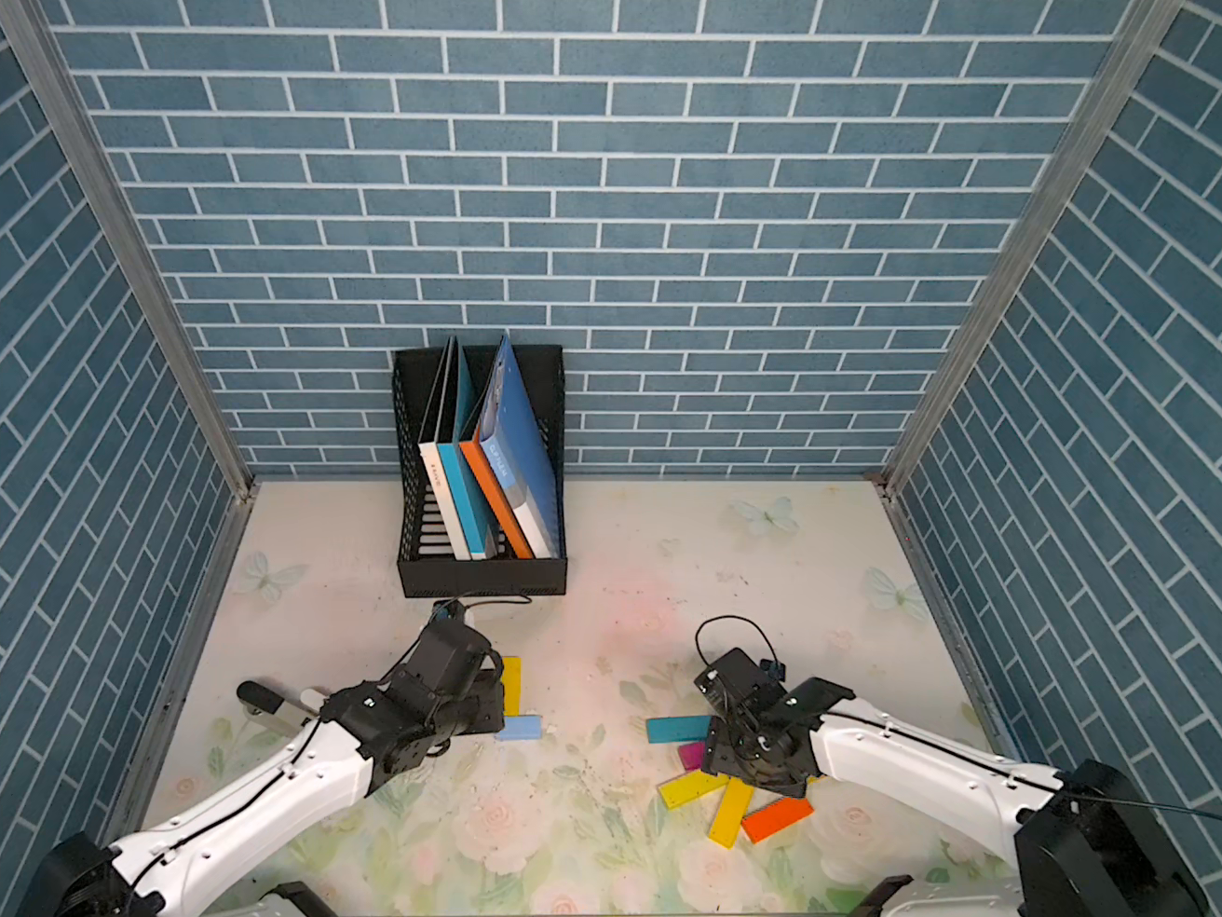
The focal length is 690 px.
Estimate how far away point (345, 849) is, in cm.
83.9
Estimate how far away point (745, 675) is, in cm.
71.4
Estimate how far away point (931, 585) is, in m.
1.163
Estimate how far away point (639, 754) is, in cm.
91.7
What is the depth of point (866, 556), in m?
1.139
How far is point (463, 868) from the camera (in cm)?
82.6
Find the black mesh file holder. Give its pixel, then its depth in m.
(425, 558), 1.097 m
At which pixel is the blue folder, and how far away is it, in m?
(518, 449), 1.045 m
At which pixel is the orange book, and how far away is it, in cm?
(477, 458), 87.8 cm
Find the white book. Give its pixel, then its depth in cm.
(433, 458), 86.0 cm
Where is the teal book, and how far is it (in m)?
(465, 482), 0.898 m
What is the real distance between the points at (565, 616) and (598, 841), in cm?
33.2
